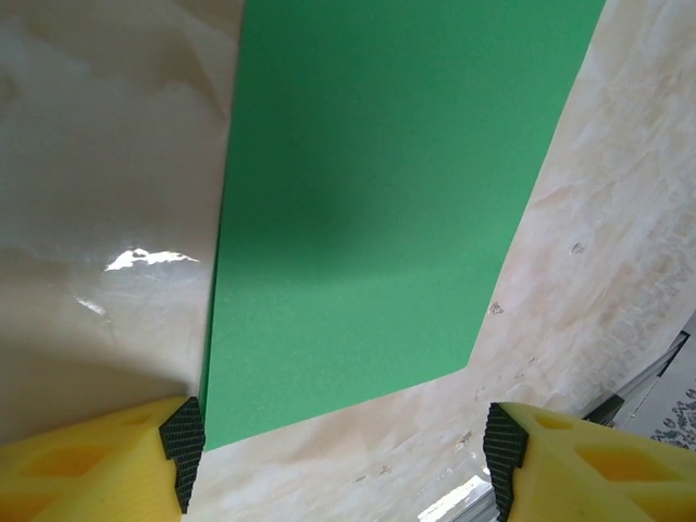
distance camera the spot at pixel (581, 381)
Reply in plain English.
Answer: The camera is 12.7 inches from the spot at pixel (581, 381).
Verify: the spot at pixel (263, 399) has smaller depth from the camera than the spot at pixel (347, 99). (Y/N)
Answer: N
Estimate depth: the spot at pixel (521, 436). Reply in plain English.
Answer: It's 3.0 inches away.
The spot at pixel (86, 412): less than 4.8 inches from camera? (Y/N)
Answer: Y
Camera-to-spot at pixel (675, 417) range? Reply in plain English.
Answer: Maybe 24.0 inches.
